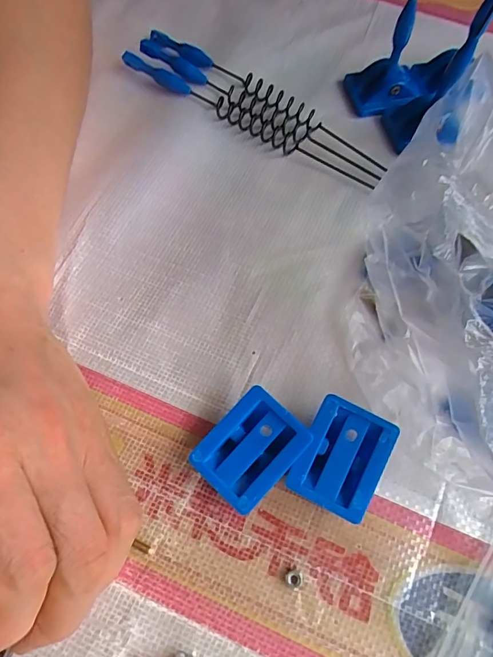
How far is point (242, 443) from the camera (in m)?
0.19
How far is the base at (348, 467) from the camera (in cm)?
19.4
